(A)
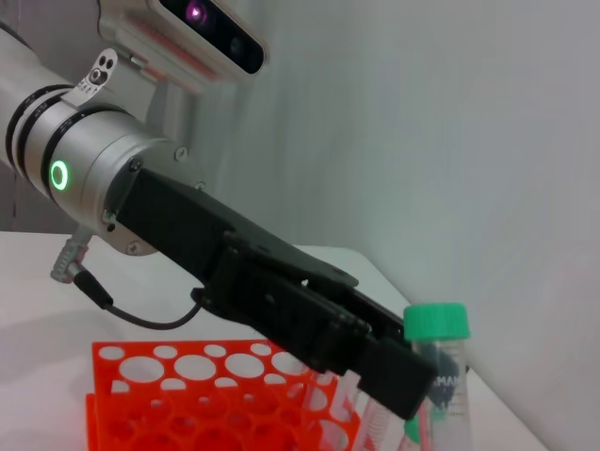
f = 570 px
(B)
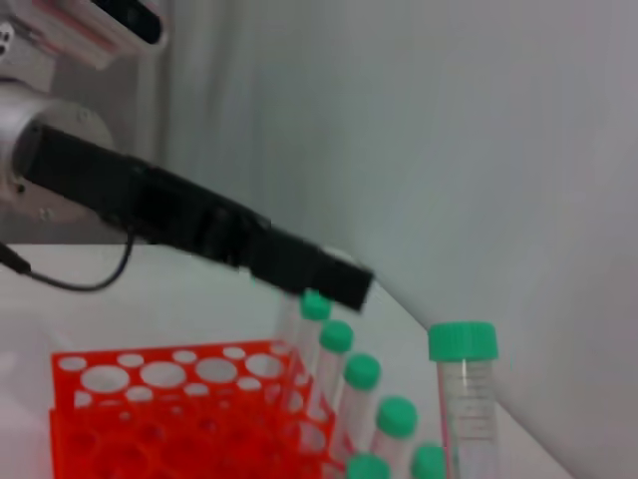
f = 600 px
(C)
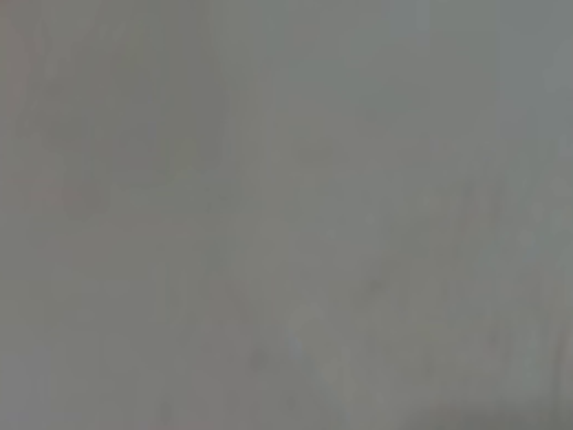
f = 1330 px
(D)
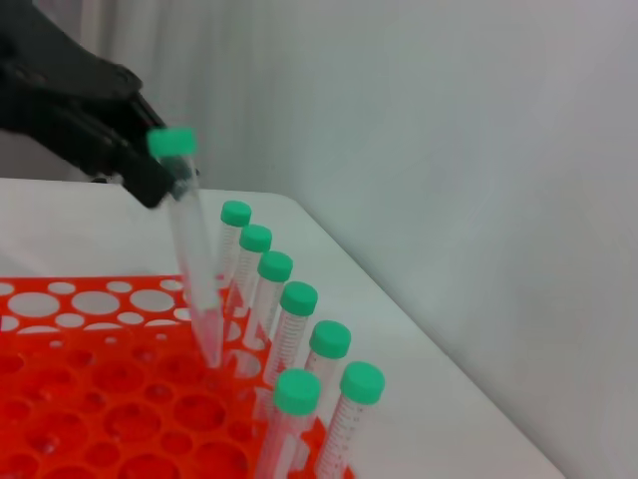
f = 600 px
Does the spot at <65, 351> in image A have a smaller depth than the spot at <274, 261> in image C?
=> No.
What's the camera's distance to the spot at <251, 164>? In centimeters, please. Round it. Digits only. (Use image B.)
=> 105
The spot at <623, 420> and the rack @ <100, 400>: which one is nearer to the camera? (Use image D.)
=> rack @ <100, 400>
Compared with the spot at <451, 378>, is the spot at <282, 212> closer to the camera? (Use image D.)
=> No.
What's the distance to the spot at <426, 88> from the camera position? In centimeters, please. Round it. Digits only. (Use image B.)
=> 63
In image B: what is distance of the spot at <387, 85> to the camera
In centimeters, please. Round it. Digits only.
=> 69
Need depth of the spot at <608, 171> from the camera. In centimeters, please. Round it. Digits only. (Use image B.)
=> 45
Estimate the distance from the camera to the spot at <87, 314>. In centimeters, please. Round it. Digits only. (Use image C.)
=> 20
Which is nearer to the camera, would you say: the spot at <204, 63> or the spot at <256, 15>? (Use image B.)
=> spot at <256, 15>
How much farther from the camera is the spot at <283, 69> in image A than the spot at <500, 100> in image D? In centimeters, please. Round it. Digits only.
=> 54
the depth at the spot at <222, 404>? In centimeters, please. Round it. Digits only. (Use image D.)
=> 35
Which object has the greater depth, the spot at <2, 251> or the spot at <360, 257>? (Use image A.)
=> spot at <360, 257>
